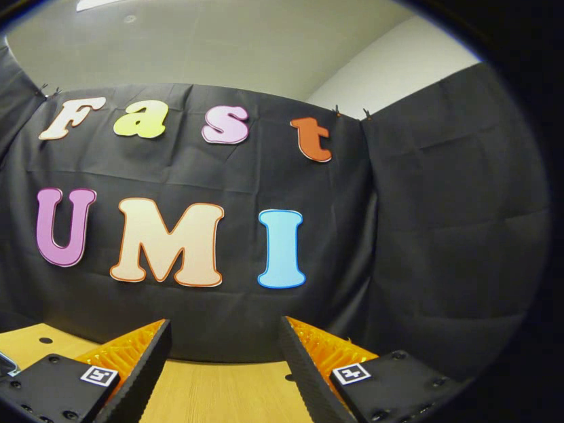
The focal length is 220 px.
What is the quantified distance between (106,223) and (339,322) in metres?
0.973

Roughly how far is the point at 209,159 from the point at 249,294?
555mm

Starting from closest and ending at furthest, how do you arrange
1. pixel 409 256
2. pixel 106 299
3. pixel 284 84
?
pixel 106 299 → pixel 409 256 → pixel 284 84

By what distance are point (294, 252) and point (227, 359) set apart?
0.486m

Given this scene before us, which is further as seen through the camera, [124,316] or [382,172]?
[382,172]

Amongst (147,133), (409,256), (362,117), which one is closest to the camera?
(147,133)

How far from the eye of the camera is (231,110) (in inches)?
33.49

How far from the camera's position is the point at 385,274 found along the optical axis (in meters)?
0.843

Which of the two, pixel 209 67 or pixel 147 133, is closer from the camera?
pixel 147 133

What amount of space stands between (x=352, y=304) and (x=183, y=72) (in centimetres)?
258.4

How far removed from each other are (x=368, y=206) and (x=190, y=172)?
79.4cm

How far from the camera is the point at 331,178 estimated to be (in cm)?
92.0

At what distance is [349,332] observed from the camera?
0.792 meters

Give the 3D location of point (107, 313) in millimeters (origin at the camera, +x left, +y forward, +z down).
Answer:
(521, 443, 365)

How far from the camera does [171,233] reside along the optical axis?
0.599 metres

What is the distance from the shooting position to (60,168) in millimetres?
479

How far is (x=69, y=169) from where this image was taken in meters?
0.497

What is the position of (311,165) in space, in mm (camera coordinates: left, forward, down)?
(-130, 900, -219)

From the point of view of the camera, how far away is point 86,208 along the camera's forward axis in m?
0.482

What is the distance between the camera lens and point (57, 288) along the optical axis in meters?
0.375

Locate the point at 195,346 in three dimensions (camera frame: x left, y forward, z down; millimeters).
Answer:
(247, 532, 494)

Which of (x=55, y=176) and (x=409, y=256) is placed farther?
(x=409, y=256)

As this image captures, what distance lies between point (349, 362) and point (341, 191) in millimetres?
879
